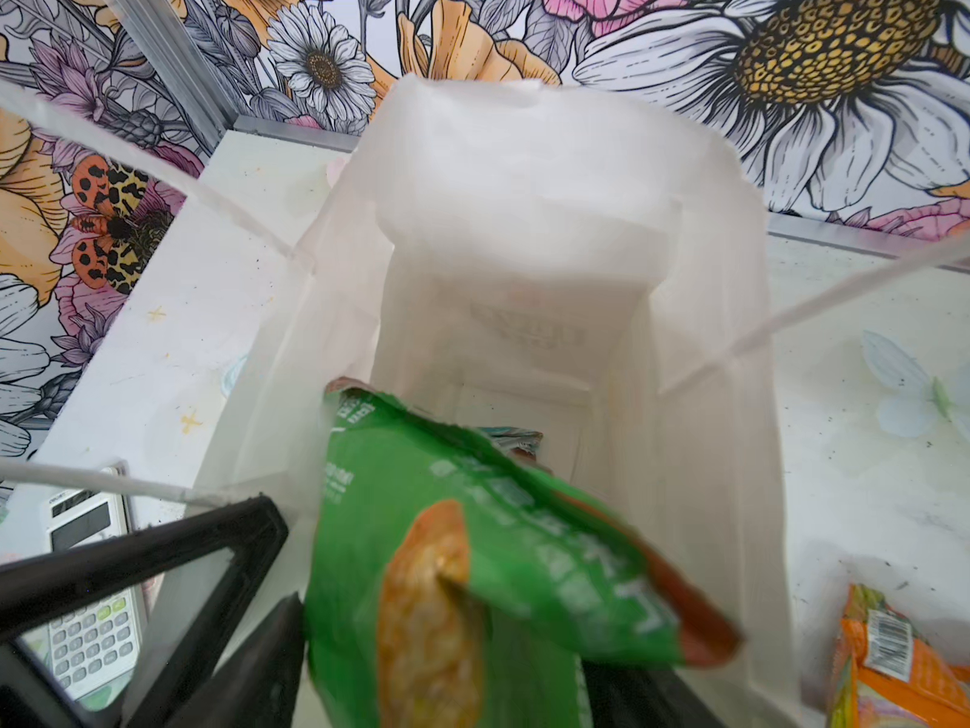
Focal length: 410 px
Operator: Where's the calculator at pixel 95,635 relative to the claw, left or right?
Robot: Left.
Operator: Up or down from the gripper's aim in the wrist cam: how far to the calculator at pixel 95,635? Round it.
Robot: Down by 24 cm.
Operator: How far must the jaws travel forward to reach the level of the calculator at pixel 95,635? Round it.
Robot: Approximately 16 cm.
